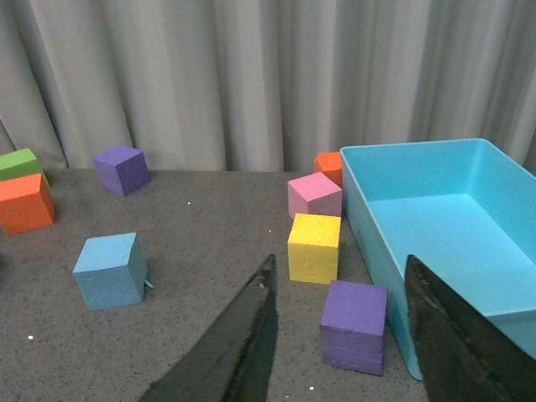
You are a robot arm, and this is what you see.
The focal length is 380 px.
1. How far ahead, along the approach direction, is the blue block seen at (109, 270) from the gripper fingers (millimeters)?
Around 226 mm to go.
2. How far ahead, along the approach direction, is the pink cube seen at (313, 194) from the gripper fingers (millimeters)?
Around 369 mm to go.
3. How far ahead, along the approach direction, is the yellow cube seen at (313, 243) from the gripper fingers (millimeters)?
Around 259 mm to go.
4. Estimate how far the blue block seen at (109, 270) sits to the left or right of the gripper tips. In millimeters, please.
For the blue block seen at (109, 270): 218 mm left.
5. How far up or down in the gripper frame must the TCP shift to be aligned with the blue block seen at (109, 270) (millimeters)?
It's 218 mm down.
